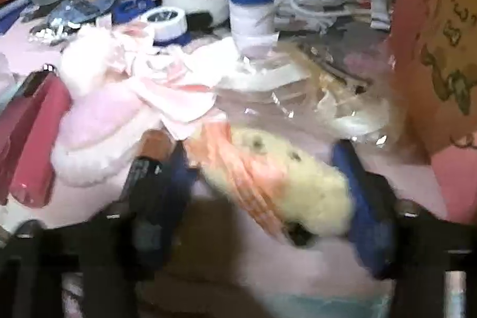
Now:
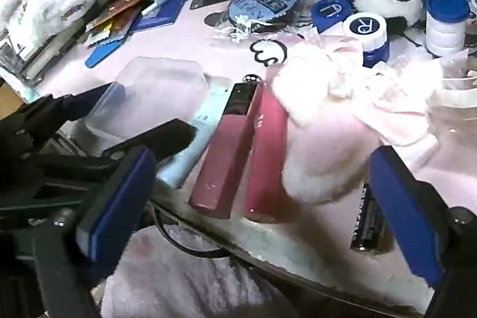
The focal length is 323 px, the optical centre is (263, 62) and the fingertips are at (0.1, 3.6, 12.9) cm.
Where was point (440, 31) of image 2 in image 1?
[240, 16]
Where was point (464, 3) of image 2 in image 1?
out of view
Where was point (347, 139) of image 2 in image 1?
[113, 110]
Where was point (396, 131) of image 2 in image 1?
[175, 106]
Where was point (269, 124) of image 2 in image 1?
[50, 104]
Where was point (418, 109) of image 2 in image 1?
[202, 83]
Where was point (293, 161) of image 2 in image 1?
[61, 136]
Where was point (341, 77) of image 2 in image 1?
[119, 52]
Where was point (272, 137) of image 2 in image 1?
[50, 116]
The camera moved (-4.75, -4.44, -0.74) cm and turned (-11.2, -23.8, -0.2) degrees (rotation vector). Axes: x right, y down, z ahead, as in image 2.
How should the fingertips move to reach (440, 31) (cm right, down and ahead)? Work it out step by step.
Same point in image 1: (240, 16)
Lens distortion: noticeable, but triangulation still works here
Corrected for the turn = (240, 16) rotated by (11.2, 23.8, 0.2) degrees = (382, -57)
Parallax in y = -57 - 31 = -88 px
Pixels from centre = -57 - 62 = -119 px
Depth = (focal length * move down - pixels from centre * move ahead) / parallax = (323 * (-4.44) - (-119) * (-0.74)) / (-88) = (-1434.12 - 88.06) / (-88) = -1522.18 / (-88) = 17.3 cm
Right of the camera: about 10.7 cm
Down from the camera: about -1.9 cm
Offset = (right, down, depth) - fingertips = (10.7, -1.9, 17.3) - (0.1, 3.6, 12.9) = (10.6, -5.5, 4.4) cm
Between the fingers? no
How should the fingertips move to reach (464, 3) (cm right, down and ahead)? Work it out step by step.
Same point in image 1: out of view, so can't triangulate
Depth: about 17.7 cm
Right of the camera: about 13.0 cm
Down from the camera: about -3.8 cm
Offset = (right, down, depth) - fingertips = (13.0, -3.8, 17.7) - (0.1, 3.6, 12.9) = (12.9, -7.4, 4.8) cm
Between the fingers? no
